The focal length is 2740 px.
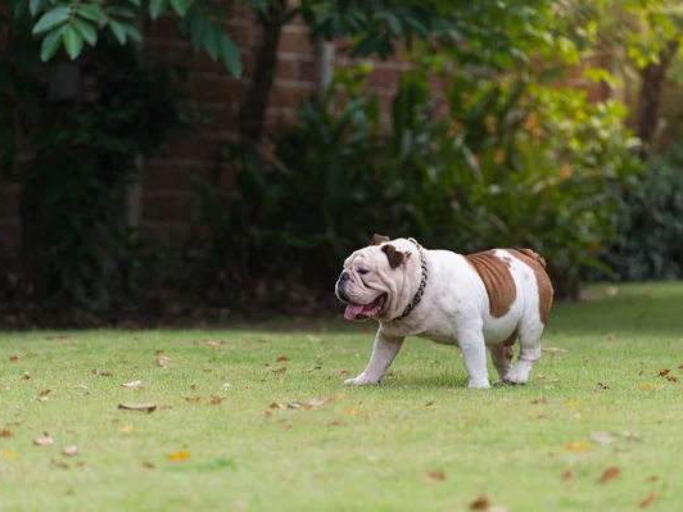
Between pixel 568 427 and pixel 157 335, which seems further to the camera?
pixel 157 335

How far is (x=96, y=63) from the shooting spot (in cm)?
2621

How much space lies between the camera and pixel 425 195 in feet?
97.9

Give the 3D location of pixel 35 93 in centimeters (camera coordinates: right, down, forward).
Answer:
(-284, -151, 2540)

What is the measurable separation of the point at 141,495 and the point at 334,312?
19570 mm

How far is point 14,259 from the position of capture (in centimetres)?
3090

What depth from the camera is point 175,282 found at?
2908 cm

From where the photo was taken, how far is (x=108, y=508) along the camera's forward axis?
27.9 ft

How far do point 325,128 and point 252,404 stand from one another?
56.1ft

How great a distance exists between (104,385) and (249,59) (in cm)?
1726

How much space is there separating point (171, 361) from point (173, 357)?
0.59 meters

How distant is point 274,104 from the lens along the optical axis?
32.5 meters

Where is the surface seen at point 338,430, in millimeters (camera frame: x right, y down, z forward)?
(-13, 712, 11172)

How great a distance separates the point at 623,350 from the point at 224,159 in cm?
1248

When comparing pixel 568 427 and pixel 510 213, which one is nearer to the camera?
pixel 568 427

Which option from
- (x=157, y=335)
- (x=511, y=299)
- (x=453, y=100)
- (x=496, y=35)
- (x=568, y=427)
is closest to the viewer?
(x=568, y=427)

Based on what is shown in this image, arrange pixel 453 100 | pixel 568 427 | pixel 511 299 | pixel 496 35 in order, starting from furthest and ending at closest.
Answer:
pixel 453 100, pixel 496 35, pixel 511 299, pixel 568 427

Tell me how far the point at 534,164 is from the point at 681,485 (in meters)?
24.0

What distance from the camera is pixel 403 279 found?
44.4ft

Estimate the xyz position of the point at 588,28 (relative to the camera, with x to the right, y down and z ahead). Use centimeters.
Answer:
(283, -260, 3132)

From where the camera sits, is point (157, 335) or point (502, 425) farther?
point (157, 335)

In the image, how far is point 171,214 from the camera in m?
30.9

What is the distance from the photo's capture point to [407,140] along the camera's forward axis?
3020cm
